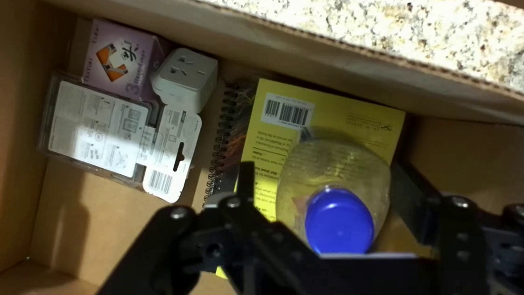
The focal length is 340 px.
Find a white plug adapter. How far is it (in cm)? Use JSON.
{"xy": [185, 76], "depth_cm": 32.7}
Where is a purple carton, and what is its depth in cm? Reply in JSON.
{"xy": [127, 52], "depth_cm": 32.0}
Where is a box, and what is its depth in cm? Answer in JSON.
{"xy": [54, 220], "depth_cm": 41.1}
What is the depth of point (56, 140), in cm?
37.5
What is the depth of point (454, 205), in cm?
12.1
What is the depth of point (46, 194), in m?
0.41
